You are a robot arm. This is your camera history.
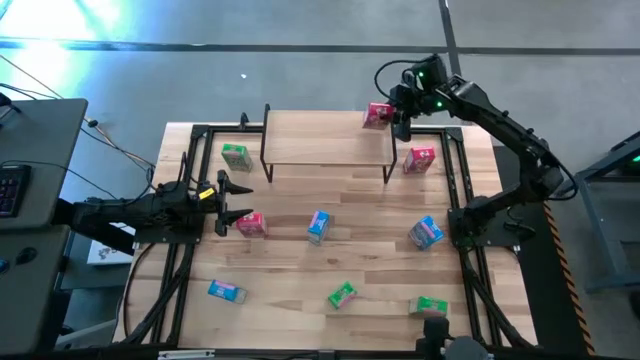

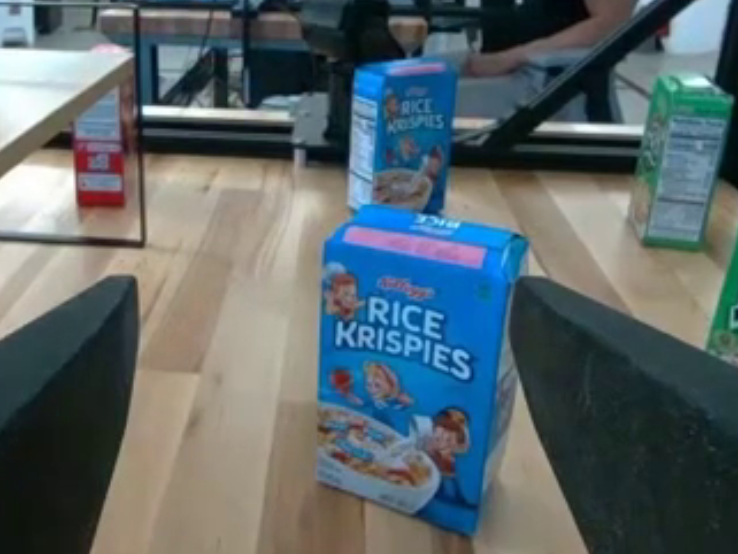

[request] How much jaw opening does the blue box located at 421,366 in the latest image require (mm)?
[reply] 72 mm
